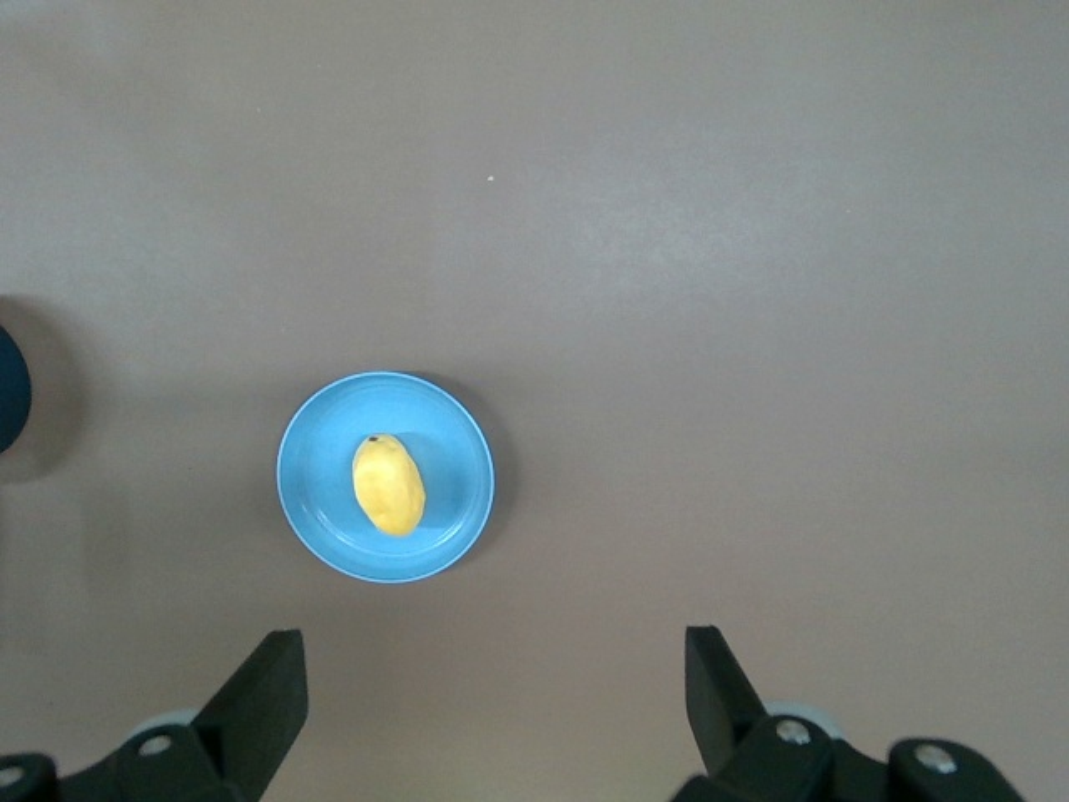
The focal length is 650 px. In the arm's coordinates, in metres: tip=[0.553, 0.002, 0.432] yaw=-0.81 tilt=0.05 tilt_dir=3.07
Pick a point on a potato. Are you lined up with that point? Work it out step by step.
Potato: at (386, 487)
Where the gripper would land: (540, 398)
Gap right in the picture ≈ -0.126 m
Gap up in the picture ≈ -0.063 m
Picture right, in the arm's axes = (cos(yaw), sin(yaw)) = (cos(-0.81), sin(-0.81)) = (0.689, -0.724)
Picture up, in the arm's axes = (-sin(yaw), cos(yaw)) = (0.724, 0.689)
Move = gap right * picture right + gap up * picture up = -0.126 * (0.689, -0.724) + (-0.063) * (0.724, 0.689) = (-0.132, 0.048) m
Goal = tip + move = (0.553, 0.002) + (-0.132, 0.048) = (0.421, 0.050) m
Distance to move = sqrt((-0.132)^2 + 0.048^2) = 0.140 m
Lined up (within 0.02 m)? 0.140 >= 0.02, so no
